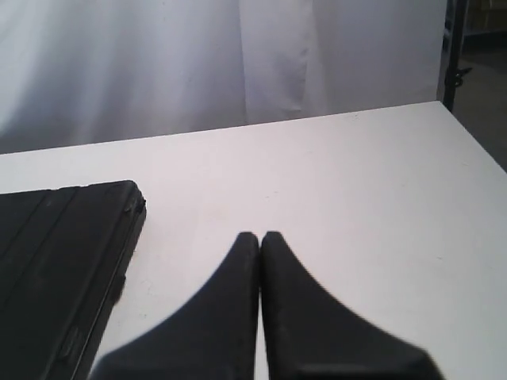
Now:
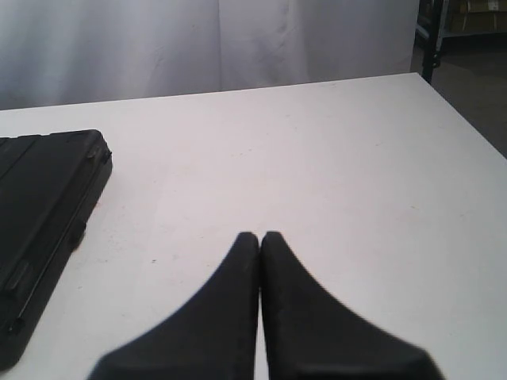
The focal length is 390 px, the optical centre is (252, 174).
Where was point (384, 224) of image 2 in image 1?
[411, 275]
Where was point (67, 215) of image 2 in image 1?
[109, 272]
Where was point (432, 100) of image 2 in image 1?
[455, 133]
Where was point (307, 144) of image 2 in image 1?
[332, 185]
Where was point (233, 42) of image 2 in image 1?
[255, 76]
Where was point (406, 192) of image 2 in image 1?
[432, 239]
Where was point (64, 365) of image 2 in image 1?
out of view
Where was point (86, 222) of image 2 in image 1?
[125, 274]
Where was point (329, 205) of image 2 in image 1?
[356, 254]
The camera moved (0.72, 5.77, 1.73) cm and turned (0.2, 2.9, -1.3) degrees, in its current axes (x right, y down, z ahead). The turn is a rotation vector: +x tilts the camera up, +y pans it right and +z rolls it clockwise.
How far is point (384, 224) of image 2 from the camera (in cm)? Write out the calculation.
Same point in image 1: (411, 275)
Lens distortion: small
Corrected for the turn = (411, 275) rotated by (-0.2, -2.9, 1.3) degrees = (386, 278)
Disparity in y = 278 - 224 = 54 px
Pixels from centre = 278 - 174 = 104 px
Depth = (focal length · move down - pixels from centre · move ahead) / disparity = (390 · 5.77 - 104 · 1.73) / 54 = (2250.3 - 179.92) / 54 = 2070.38 / 54 = 38.3 cm
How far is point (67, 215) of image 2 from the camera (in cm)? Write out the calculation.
Same point in image 1: (109, 272)
Lens distortion: small
Corrected for the turn = (109, 272) rotated by (-0.2, -2.9, 1.3) degrees = (84, 272)
Disparity in y = 272 - 215 = 57 px
Pixels from centre = 272 - 174 = 98 px
Depth = (focal length · move down - pixels from centre · move ahead) / disparity = (390 · 5.77 - 98 · 1.73) / 57 = (2250.3 - 169.54) / 57 = 2080.76 / 57 = 36.5 cm
